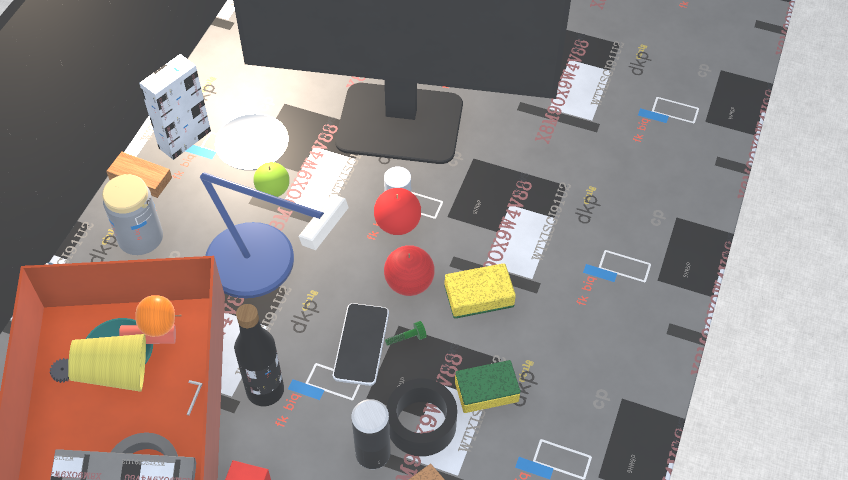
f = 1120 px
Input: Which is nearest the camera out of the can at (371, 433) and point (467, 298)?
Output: the can at (371, 433)
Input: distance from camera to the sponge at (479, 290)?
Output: ~1.83 meters
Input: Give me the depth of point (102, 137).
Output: ~2.34 meters
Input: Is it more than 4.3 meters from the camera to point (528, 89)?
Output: nope
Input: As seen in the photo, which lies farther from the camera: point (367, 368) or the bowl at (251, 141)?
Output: the bowl at (251, 141)
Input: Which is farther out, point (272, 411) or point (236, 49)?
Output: point (236, 49)
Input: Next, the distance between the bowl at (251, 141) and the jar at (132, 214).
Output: ~0.31 meters
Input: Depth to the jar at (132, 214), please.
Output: ~1.81 meters
